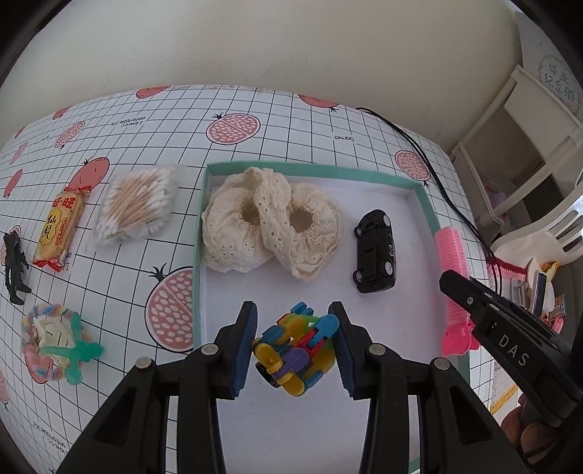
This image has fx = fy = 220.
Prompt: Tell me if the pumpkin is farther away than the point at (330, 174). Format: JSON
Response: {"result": null}

Prompt: Depth estimate for the point at (443, 116), please. (in cm) Round it. Format: JSON
Response: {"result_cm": 28}

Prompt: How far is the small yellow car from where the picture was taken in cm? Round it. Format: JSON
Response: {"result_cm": null}

Prompt: How far is the point at (330, 345) from where the picture was taken in cm? Round it. Format: JSON
Response: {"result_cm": 10}

Prompt: Straight-line distance, the point at (293, 163) to the black toy car at (375, 252) in cm? Round it. Format: JSON
Response: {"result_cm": 10}

